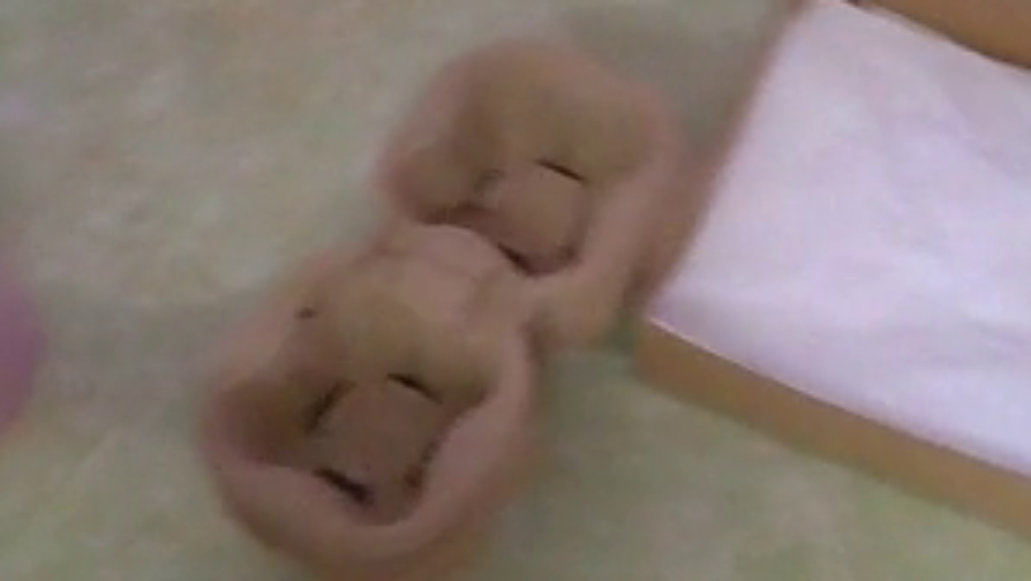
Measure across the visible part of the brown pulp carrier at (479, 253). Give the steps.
Physical size ≈ 21.7 cm
Edges: (282, 549), (604, 66)
Apparent size = sqrt((604 - 282)^2 + (549 - 66)^2) = 580 px
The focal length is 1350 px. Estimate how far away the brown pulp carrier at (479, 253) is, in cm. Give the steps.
Distance = focal length * physical size / apparent size = 1350 * 21.7 / 580 = 50.5 cm
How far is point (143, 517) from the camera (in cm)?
53.5
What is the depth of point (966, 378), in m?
0.524
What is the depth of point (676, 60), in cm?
64.8
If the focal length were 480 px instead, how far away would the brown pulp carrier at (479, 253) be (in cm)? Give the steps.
Distance = focal length * physical size / apparent size = 480 * 21.7 / 580 = 18.0 cm
